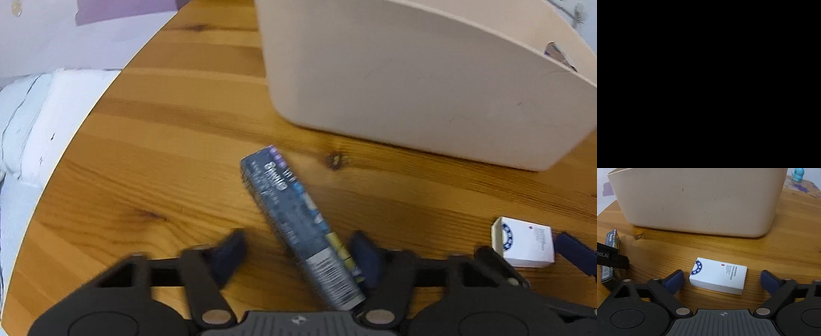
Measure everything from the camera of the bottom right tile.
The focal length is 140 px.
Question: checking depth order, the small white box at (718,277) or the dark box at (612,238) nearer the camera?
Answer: the small white box

